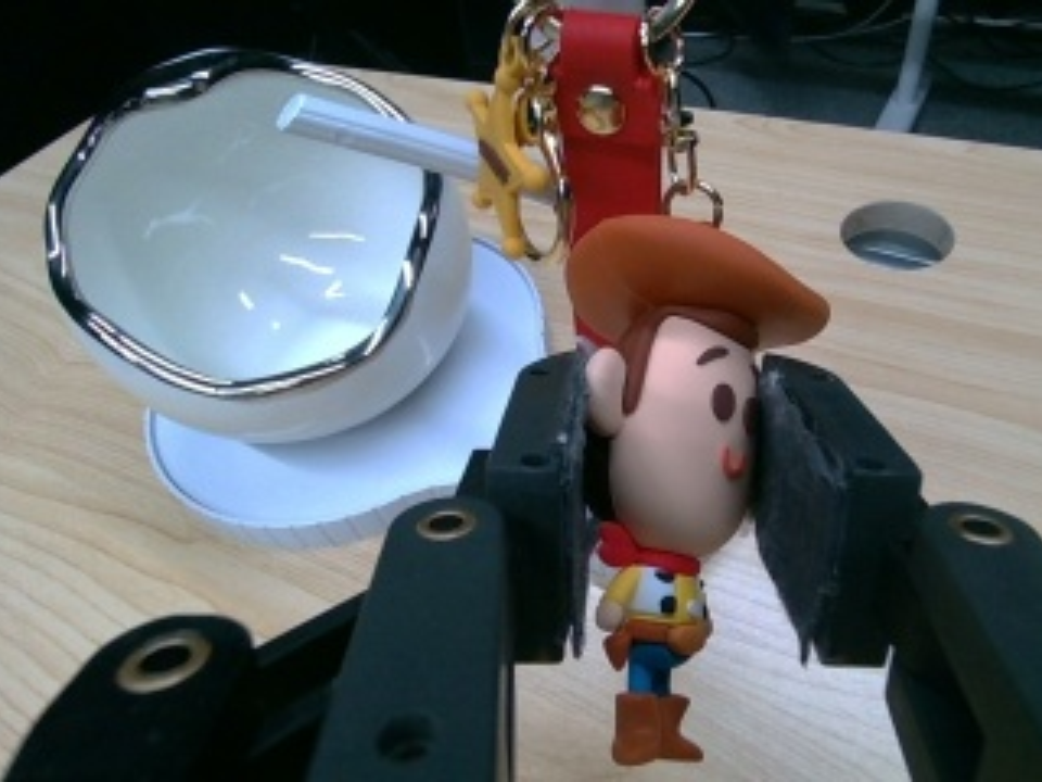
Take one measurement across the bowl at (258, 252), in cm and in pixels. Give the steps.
Real size ≈ 12.9 cm
Edges: (113, 101), (406, 393)
Size in the image = √((406 − 113)² + (393 − 101)²) = 414 px
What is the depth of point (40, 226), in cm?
41.7
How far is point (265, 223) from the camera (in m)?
0.283
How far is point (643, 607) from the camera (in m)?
0.086
